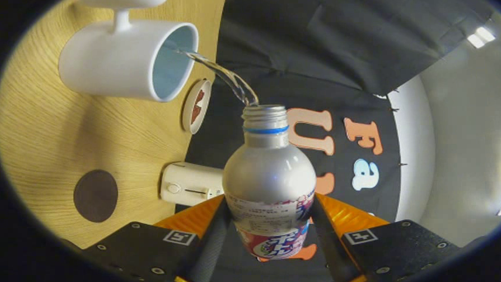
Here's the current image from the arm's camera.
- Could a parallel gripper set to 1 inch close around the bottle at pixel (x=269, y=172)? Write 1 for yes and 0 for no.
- 0
